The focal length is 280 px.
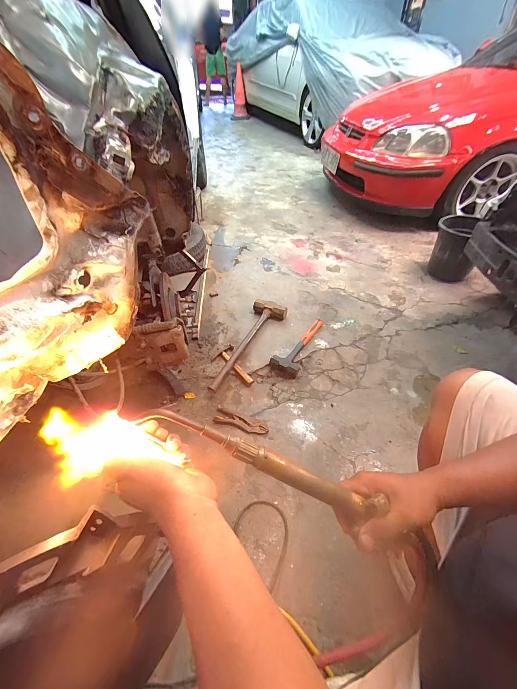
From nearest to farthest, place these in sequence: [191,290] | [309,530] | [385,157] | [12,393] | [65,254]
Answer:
[65,254]
[12,393]
[309,530]
[191,290]
[385,157]

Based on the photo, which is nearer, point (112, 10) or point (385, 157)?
point (112, 10)

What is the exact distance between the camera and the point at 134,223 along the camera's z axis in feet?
1.194

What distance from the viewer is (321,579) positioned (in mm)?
650

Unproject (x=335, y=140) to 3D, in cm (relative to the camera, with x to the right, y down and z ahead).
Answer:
(58.6, -156.3, 228.1)

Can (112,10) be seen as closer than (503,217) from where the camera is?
Yes

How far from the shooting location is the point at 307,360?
124.2 centimetres

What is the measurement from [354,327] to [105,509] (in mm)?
1269

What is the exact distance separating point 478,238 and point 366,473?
117.7 centimetres

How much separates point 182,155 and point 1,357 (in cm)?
80.3

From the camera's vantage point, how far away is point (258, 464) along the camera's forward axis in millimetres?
325

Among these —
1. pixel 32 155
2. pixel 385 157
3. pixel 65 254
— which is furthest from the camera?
pixel 385 157

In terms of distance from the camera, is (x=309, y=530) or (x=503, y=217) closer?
(x=309, y=530)

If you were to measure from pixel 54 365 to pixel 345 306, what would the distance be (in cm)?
136.8

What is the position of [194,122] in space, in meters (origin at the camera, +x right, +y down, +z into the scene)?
(-0.471, -1.607, 2.112)

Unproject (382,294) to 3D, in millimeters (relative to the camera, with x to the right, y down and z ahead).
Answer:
(676, -264, 1581)

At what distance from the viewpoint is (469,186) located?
2.082 m

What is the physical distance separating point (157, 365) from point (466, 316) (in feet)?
4.872

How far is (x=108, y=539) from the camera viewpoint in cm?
35.1

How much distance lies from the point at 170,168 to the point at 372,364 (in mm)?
1049

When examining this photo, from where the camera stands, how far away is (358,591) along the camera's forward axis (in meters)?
0.630

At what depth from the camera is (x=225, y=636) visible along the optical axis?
208 millimetres

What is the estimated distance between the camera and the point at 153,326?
0.761 meters
